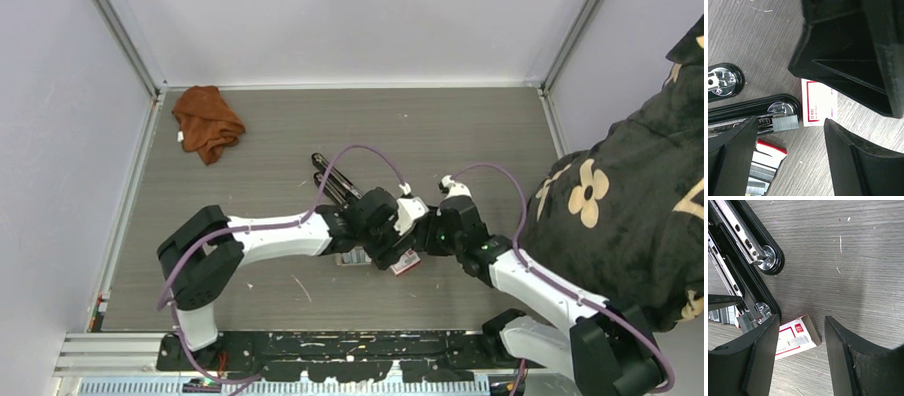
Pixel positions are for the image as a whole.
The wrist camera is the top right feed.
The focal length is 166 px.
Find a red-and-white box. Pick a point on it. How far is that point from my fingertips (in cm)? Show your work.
Where the fingertips would meet: pixel (790, 120), depth ≈ 14.9 cm
Red-and-white box: pixel (819, 105), depth ≈ 17.0 cm
Ahead = object depth − fingertip depth = 17.0 − 14.9 = 2.1 cm
Right of the fingertips ≈ 3.0 cm
Down from the fingertips ≈ -1.3 cm
Straight-line distance = √(ahead² + right² + down²) = √(2.1² + 3.0² + (-1.3)²) = 3.9 cm
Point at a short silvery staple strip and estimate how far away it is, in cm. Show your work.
Pixel: (785, 123)
Edge pixels: (773, 125), (798, 121)
Apparent span = √((798 − 773)² + (125 − 121)²) = 25 px
Physical span ≈ 2.4 cm
Distance from the camera = focal length × physical span ÷ apparent span = 166 × 2.4 ÷ 25 = 15.9 cm
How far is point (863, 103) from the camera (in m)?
0.089
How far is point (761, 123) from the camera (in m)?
0.167
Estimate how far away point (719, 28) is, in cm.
16.7
